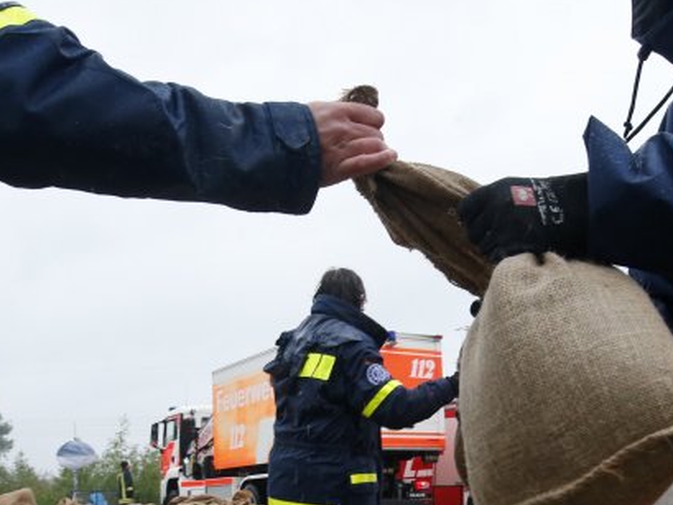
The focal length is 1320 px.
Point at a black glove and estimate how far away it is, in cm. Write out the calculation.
Position in the image: (529, 216)
Opposite edges: (461, 219), (588, 213)
Size in the image = √((588 − 461)² + (219 − 213)²) = 127 px
Physical size ≈ 13.0 cm
Depth = focal length × physical size / size in the image = 1320 × 13.0 / 127 = 135.1 cm
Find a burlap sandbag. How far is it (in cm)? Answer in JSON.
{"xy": [568, 379], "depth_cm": 129.8}
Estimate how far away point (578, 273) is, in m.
1.342
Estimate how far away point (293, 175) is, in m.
1.439
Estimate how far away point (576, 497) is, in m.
1.292
